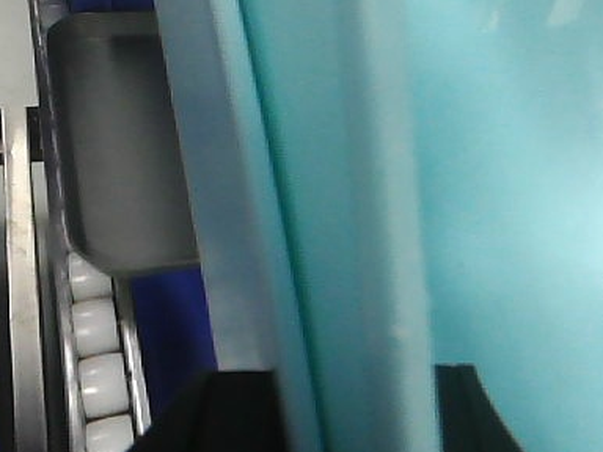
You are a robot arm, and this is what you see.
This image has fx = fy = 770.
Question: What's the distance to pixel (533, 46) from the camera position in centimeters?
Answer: around 21.4 cm

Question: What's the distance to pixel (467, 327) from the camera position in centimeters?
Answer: around 20.9 cm

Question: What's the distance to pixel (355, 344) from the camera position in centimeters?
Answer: around 8.2 cm

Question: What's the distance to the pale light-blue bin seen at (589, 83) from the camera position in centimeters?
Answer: around 21.5 cm

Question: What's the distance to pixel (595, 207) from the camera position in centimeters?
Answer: around 21.4 cm

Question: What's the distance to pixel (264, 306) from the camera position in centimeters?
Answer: around 10.4 cm

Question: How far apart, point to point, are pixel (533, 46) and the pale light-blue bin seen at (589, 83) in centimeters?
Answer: around 1.9 cm

